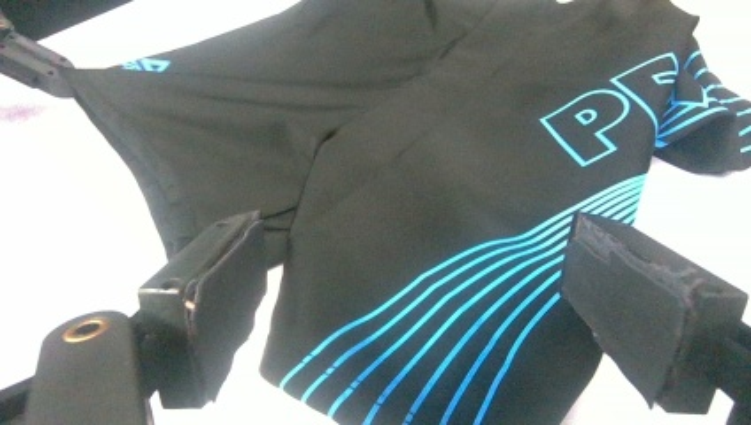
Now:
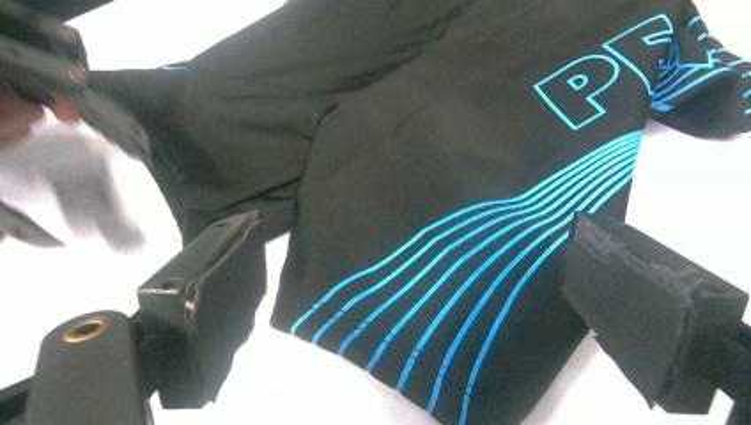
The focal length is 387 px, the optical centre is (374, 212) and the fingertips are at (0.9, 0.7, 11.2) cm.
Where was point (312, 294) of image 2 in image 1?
[304, 345]
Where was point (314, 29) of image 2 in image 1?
[313, 40]
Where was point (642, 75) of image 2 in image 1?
[651, 113]
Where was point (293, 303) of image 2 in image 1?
[283, 353]
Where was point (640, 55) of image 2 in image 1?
[650, 93]
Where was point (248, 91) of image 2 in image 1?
[241, 104]
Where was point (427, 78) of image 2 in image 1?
[431, 103]
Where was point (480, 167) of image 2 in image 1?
[485, 203]
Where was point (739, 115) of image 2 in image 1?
[735, 153]
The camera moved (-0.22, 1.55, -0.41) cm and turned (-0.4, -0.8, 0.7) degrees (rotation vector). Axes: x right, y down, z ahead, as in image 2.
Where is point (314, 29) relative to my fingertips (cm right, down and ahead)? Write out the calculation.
Same point in image 1: (313, 40)
Lens distortion: small
With the camera's turn undone = (313, 40) rotated by (0.4, 0.8, -0.7) degrees = (316, 38)
Shift in y = 38 − 29 = 9 px, too small to triangulate
Estimated depth ≈ 27.7 cm
Right of the camera = (x − centre x) × depth / focal length = (314 − 374) × 27.7 / 387 = -4.3 cm
Down from the camera = (y − centre y) × depth / focal length = (29 − 212) × 27.7 / 387 = -13.1 cm
Offset = (right, down, depth) − fingertips = (-4.3, -13.1, 27.7) − (0.9, 0.7, 11.2) = (-5.2, -13.8, 16.5) cm
Between the fingers? no
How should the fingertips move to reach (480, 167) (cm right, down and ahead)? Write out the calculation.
Same point in image 1: (485, 203)
Lens distortion: small
With the camera's turn undone = (485, 203) rotated by (0.4, 0.8, -0.7) degrees = (491, 199)
Shift in y = 199 − 167 = 32 px
Pixels from centre = 199 − 212 = -13 px
Depth = (focal length × move down − pixels from centre × move ahead) / shift = (387 × 1.55 − (-13) × (-0.41)) / 32 = (599.85 − 5.33) / 32 = 594.52 / 32 = 18.6 cm
Right of the camera = (x − centre x) × depth / focal length = (480 − 374) × 18.6 / 387 = 5.1 cm
Down from the camera = (y − centre y) × depth / focal length = (167 − 212) × 18.6 / 387 = -2.2 cm
Offset = (right, down, depth) − fingertips = (5.1, -2.2, 18.6) − (0.9, 0.7, 11.2) = (4.2, -2.9, 7.4) cm
Between the fingers? no
